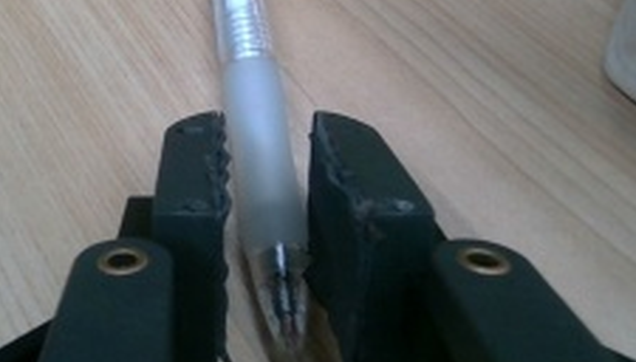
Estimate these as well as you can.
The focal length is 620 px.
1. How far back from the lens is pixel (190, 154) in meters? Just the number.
0.082
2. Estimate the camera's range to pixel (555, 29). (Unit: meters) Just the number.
0.137
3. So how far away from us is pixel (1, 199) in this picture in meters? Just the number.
0.114
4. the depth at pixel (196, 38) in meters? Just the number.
0.133
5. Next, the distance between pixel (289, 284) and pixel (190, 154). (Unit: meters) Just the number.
0.024
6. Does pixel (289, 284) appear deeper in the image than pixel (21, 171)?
nope
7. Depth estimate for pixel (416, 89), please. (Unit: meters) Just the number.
0.129
